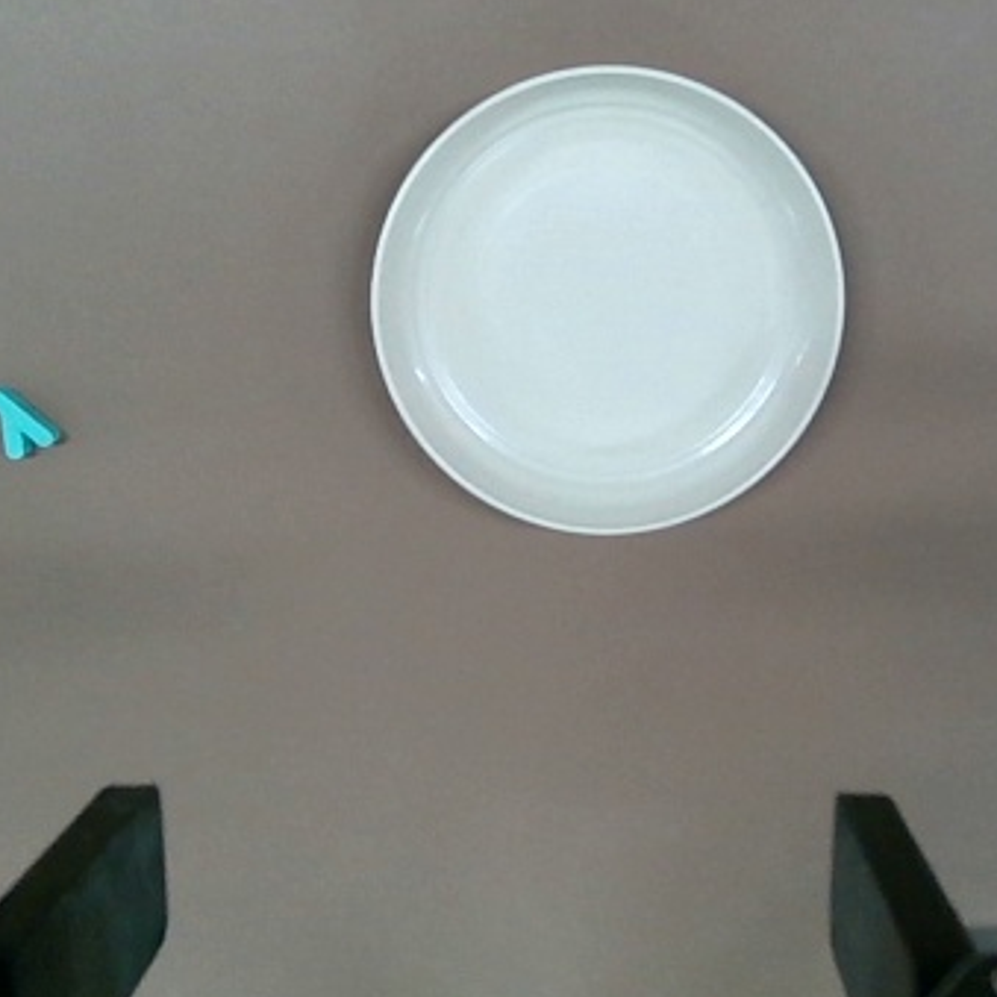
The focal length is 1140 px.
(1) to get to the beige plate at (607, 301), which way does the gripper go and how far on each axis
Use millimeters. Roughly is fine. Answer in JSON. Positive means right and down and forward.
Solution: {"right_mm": 24, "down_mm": -65, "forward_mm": 343}
